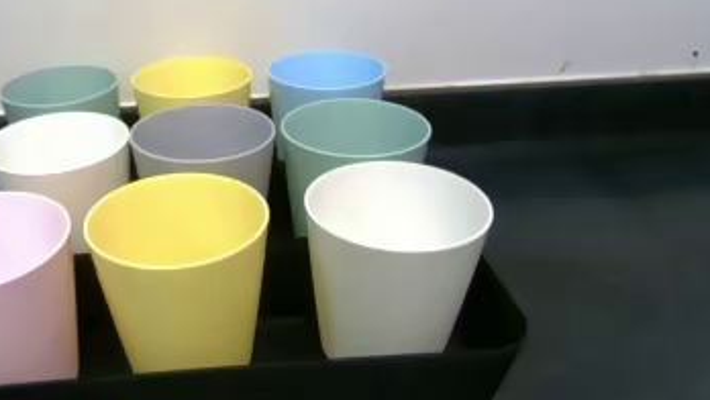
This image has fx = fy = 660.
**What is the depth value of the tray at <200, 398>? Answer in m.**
Approximately 0.253m.

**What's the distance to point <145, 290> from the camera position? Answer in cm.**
23.3cm from the camera.

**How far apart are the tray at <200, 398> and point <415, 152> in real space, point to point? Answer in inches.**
Around 6.1in, point to point.

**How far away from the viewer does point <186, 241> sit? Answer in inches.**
Maybe 11.6in.

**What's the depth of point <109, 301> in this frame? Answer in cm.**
About 24.9cm from the camera.

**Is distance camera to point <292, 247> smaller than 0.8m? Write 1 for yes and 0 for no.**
1

